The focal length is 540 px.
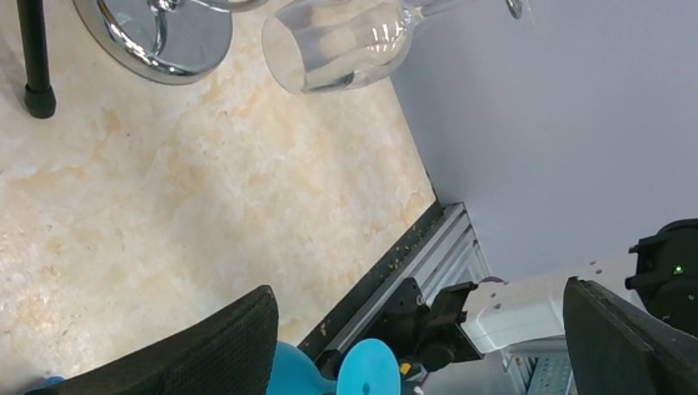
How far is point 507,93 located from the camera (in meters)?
0.80

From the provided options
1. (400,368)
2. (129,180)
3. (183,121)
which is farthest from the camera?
(400,368)

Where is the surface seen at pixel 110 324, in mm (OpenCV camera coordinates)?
(-184, 100, 447)

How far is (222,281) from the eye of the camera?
1.739 feet

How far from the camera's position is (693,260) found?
41.0 cm

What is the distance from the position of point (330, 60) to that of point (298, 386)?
0.26 meters

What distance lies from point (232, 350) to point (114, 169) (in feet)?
1.31

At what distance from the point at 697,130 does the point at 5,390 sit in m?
0.79

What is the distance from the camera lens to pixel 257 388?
0.13 metres

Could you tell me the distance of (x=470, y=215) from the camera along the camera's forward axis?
3.023 feet

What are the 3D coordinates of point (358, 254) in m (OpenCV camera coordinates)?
(0.014, 0.072, 0.690)

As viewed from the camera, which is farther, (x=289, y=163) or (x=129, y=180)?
(x=289, y=163)

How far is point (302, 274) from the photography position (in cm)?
61.1

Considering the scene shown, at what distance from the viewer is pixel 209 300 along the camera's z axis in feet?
1.70

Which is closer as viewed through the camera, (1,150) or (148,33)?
(1,150)

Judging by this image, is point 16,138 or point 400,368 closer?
point 16,138

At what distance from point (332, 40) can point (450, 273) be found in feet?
1.85

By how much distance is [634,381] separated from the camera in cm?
9.2

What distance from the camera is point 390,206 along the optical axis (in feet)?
2.50

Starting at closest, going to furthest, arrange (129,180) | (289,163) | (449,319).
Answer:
(129,180) → (449,319) → (289,163)

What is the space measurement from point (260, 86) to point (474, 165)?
0.41m

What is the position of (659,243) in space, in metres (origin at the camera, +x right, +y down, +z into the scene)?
(0.278, 0.040, 0.448)

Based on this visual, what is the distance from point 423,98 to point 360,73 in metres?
0.52
